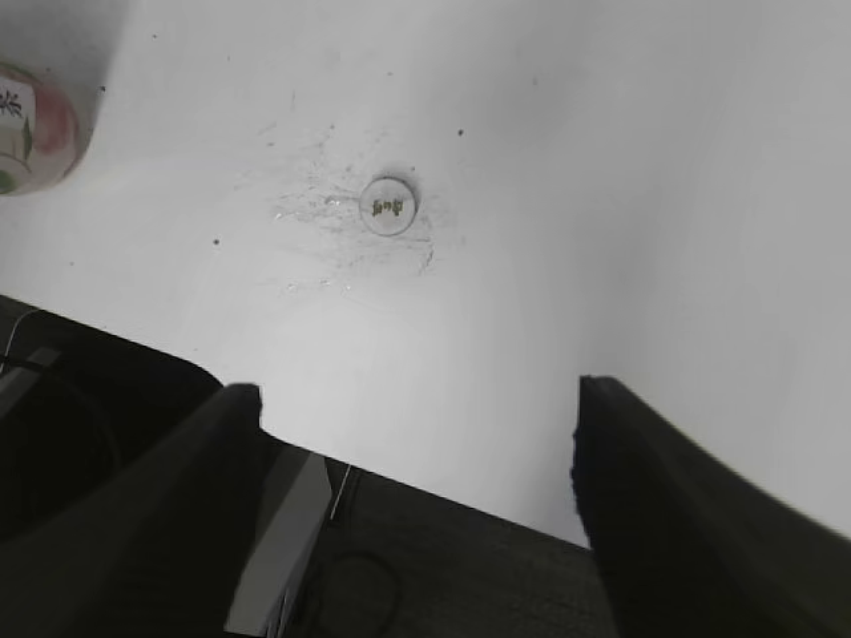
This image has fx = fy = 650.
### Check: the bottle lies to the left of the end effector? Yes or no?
Yes.

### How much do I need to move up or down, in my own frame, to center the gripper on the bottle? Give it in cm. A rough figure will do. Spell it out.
Two centimetres up.

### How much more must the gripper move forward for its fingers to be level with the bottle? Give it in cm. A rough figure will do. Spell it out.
Twenty-one centimetres.

